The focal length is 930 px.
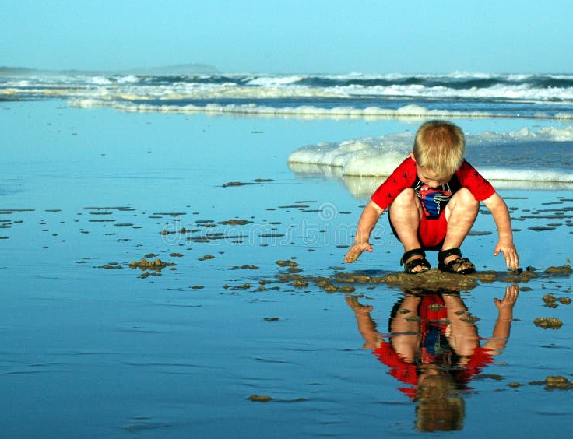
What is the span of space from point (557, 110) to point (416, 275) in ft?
72.6

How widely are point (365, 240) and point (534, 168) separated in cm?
546

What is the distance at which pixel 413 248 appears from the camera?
16.7 ft

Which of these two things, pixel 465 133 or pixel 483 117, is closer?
pixel 465 133

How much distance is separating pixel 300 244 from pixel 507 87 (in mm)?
36977

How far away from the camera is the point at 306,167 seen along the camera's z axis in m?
10.8

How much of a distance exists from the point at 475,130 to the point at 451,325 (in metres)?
14.0

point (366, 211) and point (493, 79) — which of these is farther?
point (493, 79)

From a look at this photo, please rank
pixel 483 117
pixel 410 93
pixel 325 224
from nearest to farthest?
pixel 325 224, pixel 483 117, pixel 410 93

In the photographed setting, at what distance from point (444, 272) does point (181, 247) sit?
1.73 metres

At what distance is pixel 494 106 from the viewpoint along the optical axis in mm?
29307

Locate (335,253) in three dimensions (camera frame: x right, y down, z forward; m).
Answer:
(0.30, 0.21, 5.79)

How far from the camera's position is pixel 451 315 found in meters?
4.21

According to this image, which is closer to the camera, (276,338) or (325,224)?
(276,338)

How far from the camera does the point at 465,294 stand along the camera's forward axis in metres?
4.70

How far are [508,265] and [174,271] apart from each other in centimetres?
181

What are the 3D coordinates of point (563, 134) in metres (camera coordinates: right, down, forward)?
(4.23, -1.30, 14.28)

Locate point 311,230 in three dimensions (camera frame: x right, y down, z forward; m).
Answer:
(0.18, 0.07, 6.56)

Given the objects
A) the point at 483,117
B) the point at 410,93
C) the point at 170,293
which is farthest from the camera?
the point at 410,93

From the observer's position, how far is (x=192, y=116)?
74.3ft

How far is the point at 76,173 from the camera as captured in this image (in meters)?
10.1

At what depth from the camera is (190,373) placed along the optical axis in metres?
3.27

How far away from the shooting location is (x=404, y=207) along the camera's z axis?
4986 mm
